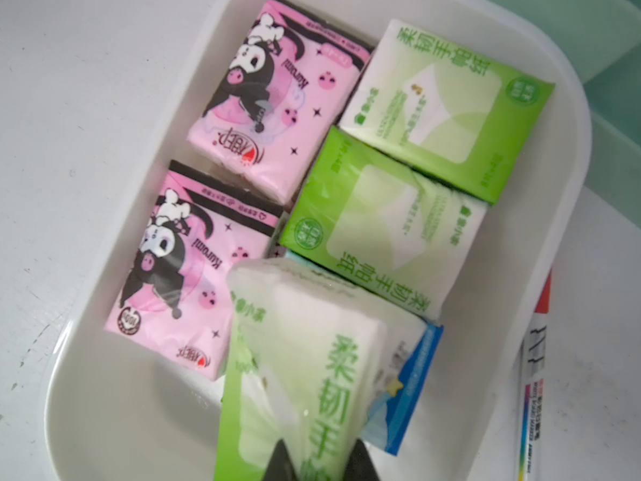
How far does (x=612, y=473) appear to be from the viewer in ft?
0.655

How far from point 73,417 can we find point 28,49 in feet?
0.660

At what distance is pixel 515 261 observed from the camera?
14.9 cm

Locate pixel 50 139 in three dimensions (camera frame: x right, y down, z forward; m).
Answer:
(-0.159, -0.055, 0.209)

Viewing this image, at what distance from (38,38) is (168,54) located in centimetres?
7.9

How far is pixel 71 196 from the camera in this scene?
206mm

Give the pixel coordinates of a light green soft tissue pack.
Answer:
(295,357)

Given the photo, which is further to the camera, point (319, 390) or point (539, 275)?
point (539, 275)

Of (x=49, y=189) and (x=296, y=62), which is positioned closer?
(x=296, y=62)

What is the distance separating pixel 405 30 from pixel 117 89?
6.52 inches

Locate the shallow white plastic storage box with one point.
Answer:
[105,434]

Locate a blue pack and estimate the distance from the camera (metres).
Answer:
(409, 378), 0.146 metres

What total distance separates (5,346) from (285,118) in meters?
0.200

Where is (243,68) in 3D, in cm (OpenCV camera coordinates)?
(-3.2, -6.7, 15.2)

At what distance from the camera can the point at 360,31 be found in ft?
0.538

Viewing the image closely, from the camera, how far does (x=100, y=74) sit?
21.3cm

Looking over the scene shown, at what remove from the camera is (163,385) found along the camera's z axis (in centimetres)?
19.8

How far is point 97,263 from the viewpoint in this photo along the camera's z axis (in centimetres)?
13.9

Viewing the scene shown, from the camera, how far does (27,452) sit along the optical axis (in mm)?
193

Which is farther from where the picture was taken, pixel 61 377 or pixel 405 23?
pixel 405 23
